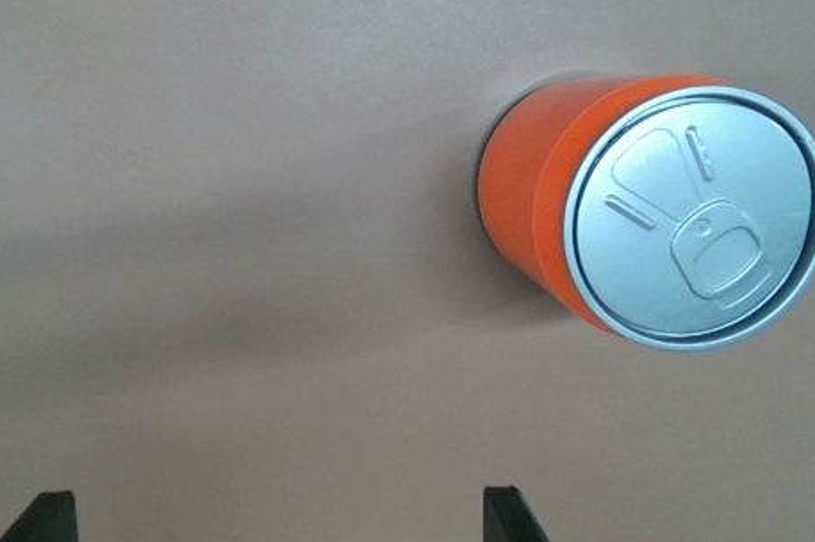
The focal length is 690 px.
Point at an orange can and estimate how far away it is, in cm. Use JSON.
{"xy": [666, 200], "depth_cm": 41.3}
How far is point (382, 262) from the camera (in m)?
0.63
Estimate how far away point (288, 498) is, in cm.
68.1
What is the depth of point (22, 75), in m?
0.59
